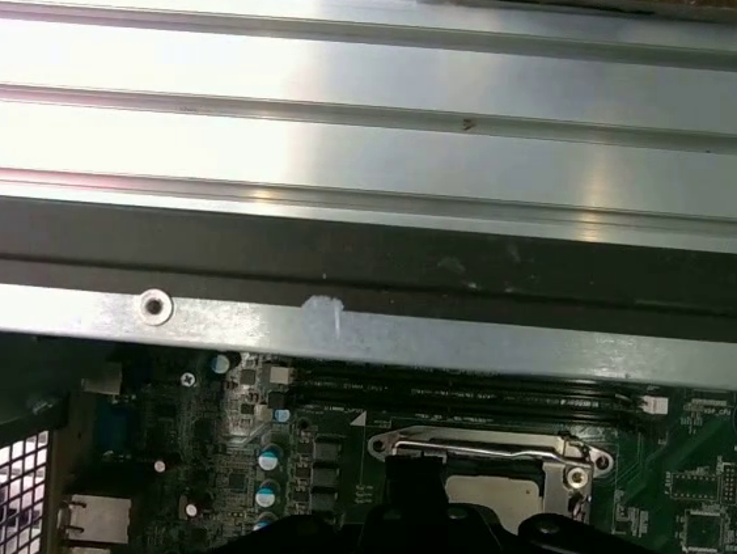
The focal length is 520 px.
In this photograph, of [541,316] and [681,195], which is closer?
[541,316]

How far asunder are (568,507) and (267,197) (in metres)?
0.188

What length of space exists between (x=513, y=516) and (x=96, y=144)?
24.7 centimetres

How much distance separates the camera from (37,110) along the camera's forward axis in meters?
0.247

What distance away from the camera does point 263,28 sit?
250mm

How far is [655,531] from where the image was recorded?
8.37 inches

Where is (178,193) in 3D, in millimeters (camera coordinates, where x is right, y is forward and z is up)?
(-89, 245, 39)

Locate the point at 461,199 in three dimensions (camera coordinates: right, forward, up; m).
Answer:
(0.044, 0.244, 0.036)

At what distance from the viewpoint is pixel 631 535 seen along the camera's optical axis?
0.699 ft

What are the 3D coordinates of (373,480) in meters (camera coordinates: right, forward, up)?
(0.002, 0.216, -0.085)

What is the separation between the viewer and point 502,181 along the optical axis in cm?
24.3

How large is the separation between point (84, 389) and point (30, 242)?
14.5 cm

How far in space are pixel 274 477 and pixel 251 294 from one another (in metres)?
0.170

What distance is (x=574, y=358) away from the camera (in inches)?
2.75

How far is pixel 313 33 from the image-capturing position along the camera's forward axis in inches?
9.93

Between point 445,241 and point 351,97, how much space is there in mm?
196

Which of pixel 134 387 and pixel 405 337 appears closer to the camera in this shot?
pixel 405 337

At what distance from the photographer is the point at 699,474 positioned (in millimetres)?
213

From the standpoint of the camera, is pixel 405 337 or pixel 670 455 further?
pixel 670 455

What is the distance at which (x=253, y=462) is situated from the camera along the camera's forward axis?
218mm

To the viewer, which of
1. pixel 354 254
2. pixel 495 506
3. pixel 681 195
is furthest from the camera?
pixel 681 195

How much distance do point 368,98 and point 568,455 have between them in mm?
182

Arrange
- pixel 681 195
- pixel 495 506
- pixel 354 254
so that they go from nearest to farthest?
pixel 354 254 → pixel 495 506 → pixel 681 195
